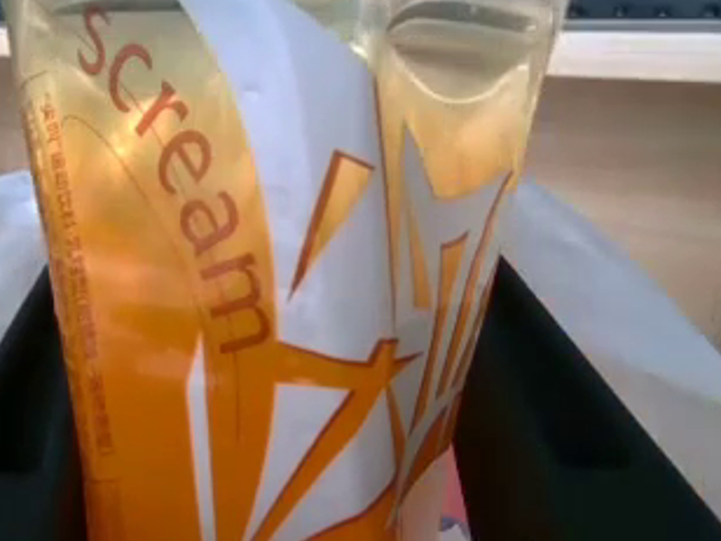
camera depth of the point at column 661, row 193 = 15 in
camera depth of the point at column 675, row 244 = 16 in
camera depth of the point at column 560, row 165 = 16 in
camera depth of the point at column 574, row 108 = 15 in
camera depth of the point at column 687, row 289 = 16 in
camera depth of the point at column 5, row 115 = 22 in
